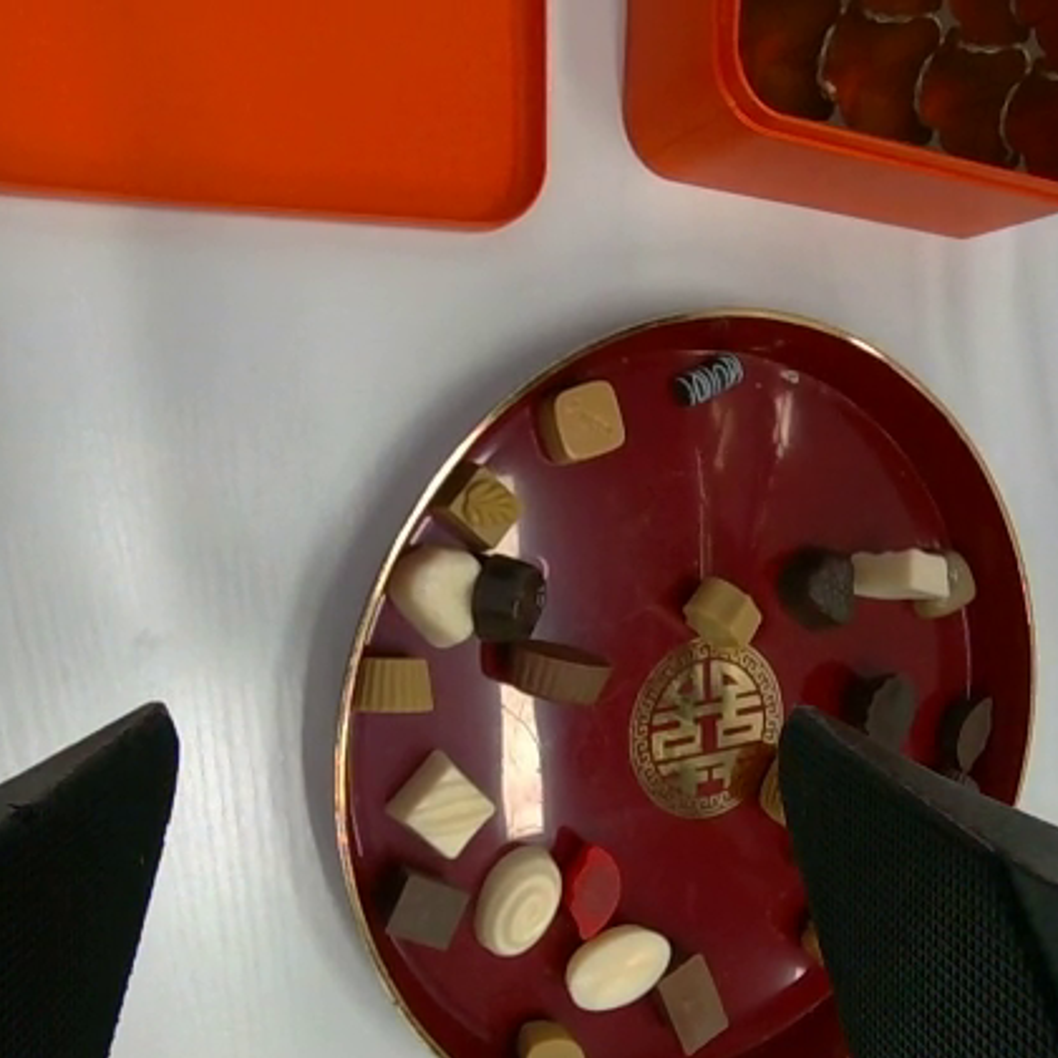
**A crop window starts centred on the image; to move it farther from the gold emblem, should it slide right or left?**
left

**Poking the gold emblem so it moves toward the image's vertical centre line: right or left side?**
right

